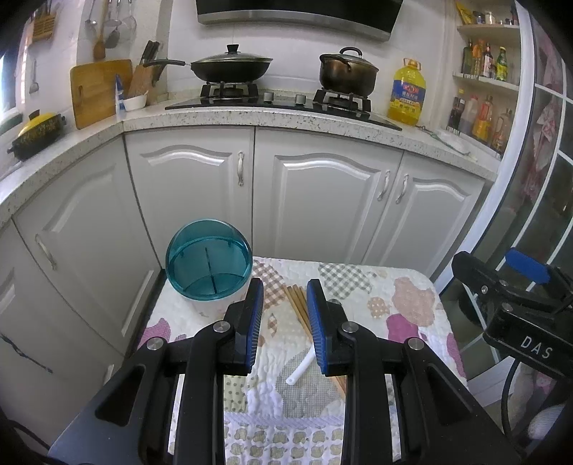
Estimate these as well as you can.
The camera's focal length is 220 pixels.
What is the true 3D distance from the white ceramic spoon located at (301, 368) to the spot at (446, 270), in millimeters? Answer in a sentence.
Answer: Between the white ceramic spoon located at (301, 368) and the spot at (446, 270), the distance is 971 mm.
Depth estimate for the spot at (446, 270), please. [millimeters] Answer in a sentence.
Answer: The spot at (446, 270) appears at a camera distance of 861 mm.
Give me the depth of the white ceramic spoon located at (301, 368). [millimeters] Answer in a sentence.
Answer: From the lens, the white ceramic spoon located at (301, 368) is about 281 mm away.
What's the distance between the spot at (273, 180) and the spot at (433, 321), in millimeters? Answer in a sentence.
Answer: The direct distance between the spot at (273, 180) and the spot at (433, 321) works out to 563 mm.
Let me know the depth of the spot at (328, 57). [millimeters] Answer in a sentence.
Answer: The spot at (328, 57) has a depth from the camera of 557 mm.
